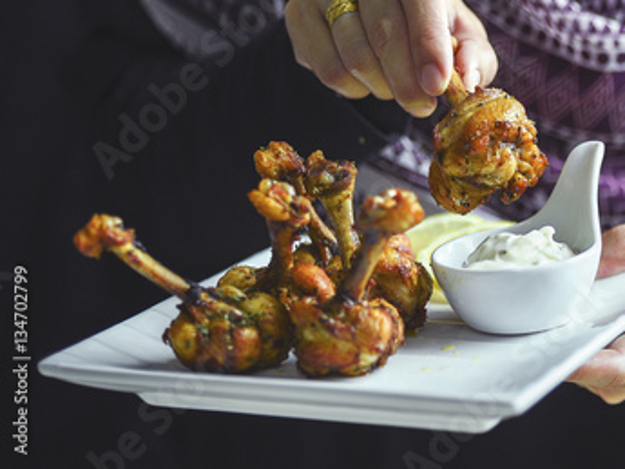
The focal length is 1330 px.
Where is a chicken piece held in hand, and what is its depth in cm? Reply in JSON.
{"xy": [482, 149], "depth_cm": 60.6}
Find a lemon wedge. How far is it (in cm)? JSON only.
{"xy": [444, 234], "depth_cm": 78.5}
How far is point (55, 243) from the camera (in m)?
0.971
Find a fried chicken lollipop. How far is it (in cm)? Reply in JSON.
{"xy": [201, 308], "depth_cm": 56.1}
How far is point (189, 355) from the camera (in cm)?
55.3
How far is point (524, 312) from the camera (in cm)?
59.4
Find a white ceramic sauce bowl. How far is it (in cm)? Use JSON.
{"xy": [538, 281], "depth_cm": 59.1}
